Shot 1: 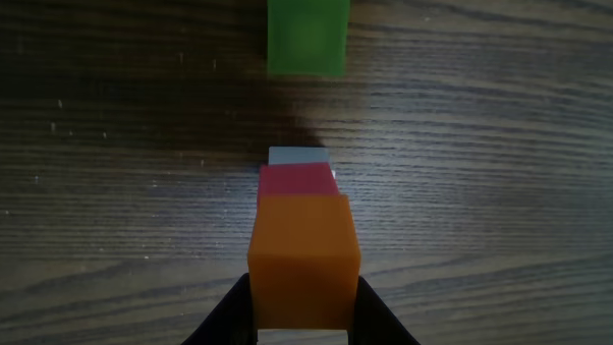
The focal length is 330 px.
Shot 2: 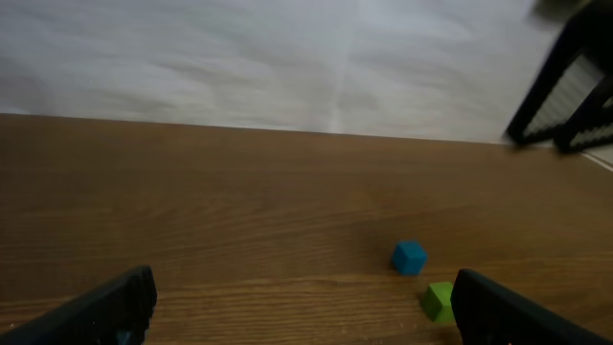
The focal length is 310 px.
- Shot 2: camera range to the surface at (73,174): 40.9 centimetres.
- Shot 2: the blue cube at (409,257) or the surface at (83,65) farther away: The surface at (83,65).
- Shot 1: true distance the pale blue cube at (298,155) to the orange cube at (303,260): 7.3 centimetres.
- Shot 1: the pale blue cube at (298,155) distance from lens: 14.4 centimetres.
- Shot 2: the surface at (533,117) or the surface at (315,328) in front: The surface at (533,117).
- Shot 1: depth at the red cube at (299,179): 11.4 centimetres.
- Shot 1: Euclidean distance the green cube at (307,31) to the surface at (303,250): 6.9 centimetres.
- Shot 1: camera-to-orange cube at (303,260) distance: 7.6 centimetres.
